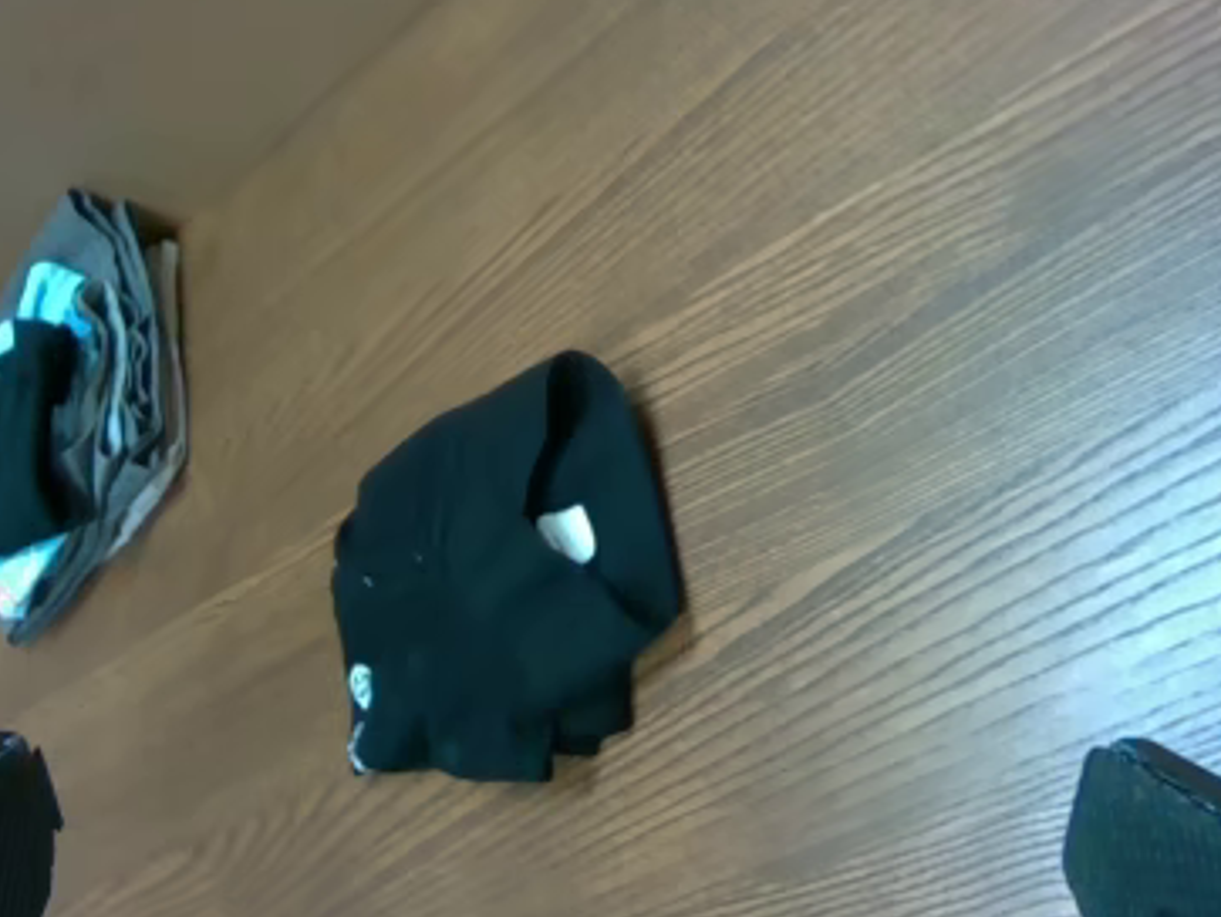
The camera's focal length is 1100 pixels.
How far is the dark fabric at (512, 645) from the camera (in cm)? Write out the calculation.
Real size ~ 19.0 cm
Endpoints: (483, 398), (529, 780)
Apparent size = sqrt((529 - 483)**2 + (780 - 398)**2) = 385 px
Depth = focal length * real size / apparent size = 1100 * 19.0 / 385 = 54.3 cm
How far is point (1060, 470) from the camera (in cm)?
43.1
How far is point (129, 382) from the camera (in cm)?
85.0
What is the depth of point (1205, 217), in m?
0.425
